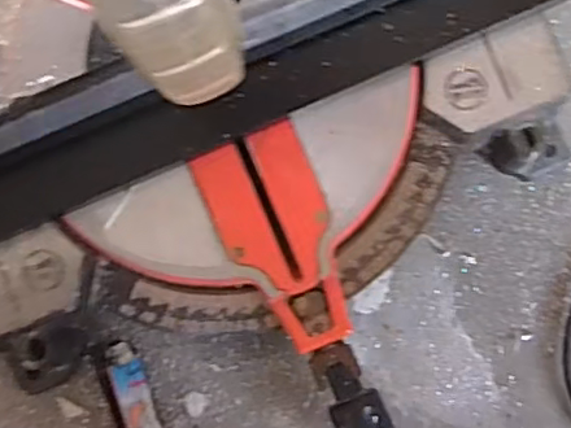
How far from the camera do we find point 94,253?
504 mm

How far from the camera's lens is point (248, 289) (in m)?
0.508

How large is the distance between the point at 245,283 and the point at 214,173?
7.7 cm

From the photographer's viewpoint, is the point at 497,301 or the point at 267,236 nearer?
the point at 267,236

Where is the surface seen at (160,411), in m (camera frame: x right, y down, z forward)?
(-0.095, 0.151, 0.545)

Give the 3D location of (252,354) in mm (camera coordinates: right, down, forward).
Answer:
(-25, 108, 550)

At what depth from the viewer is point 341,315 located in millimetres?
485

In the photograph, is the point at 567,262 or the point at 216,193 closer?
the point at 216,193

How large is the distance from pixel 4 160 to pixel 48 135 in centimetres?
3.4

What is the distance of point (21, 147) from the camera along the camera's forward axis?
482 millimetres

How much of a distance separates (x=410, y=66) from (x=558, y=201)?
0.162m

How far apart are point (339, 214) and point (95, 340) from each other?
212 millimetres

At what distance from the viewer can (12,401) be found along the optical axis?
0.553 metres

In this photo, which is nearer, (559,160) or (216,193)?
(216,193)

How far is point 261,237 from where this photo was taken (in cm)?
49.0

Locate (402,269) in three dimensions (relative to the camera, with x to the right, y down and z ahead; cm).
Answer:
(9.0, 4.3, 55.0)

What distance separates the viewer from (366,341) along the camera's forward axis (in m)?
0.547

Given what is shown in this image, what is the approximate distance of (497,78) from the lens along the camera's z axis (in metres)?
0.492

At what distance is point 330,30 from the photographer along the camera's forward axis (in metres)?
0.483

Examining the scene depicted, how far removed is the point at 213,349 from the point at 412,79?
0.243m

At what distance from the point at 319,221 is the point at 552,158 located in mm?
190
